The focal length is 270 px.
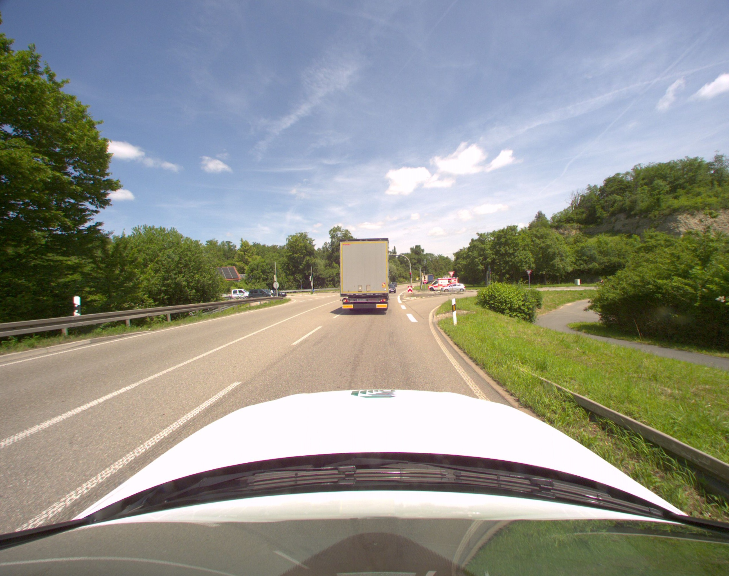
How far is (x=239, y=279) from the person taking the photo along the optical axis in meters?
74.9

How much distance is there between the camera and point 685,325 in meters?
11.3

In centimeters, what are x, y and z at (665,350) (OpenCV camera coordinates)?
(1092, 235, 1007)

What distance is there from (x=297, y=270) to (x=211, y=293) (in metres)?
40.7

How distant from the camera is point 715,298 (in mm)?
9449

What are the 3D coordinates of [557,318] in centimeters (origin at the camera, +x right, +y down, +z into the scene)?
(1662, 281, 2410)

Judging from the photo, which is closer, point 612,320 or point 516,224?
point 612,320

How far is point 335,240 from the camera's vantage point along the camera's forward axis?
7806 cm

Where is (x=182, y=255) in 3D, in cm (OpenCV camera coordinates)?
(-1631, -266, 2373)

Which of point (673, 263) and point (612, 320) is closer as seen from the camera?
point (673, 263)

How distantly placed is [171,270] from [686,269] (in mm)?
32515

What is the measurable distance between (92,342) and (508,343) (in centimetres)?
1107

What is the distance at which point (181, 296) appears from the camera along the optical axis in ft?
76.6

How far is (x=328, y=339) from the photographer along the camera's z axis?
8.12 metres

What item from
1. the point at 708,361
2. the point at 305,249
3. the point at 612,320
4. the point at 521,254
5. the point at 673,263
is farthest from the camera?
the point at 305,249

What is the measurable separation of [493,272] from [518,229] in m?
13.2

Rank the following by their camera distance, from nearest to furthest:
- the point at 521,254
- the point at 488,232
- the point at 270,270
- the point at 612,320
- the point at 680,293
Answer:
the point at 680,293, the point at 612,320, the point at 521,254, the point at 488,232, the point at 270,270

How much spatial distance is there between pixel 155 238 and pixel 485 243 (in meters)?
57.8

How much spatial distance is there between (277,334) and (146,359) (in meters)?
3.53

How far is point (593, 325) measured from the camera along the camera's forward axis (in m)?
18.3

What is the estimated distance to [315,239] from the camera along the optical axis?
6926cm

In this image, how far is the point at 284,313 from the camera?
1611 centimetres

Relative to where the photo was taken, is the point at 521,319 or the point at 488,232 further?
the point at 488,232
